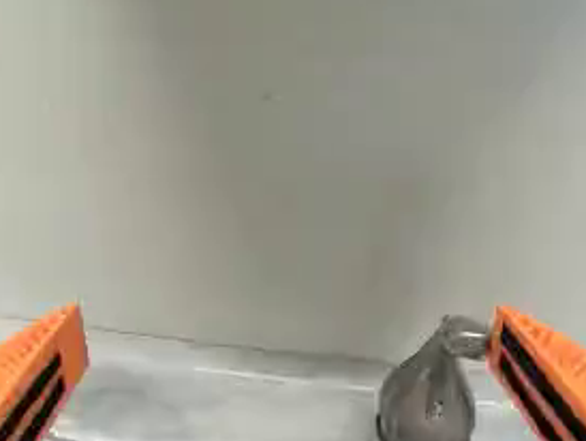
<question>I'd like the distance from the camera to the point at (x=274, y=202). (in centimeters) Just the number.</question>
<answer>33</answer>
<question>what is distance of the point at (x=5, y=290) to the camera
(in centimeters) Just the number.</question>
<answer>40</answer>
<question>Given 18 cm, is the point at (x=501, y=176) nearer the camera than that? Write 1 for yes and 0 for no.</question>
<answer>0</answer>
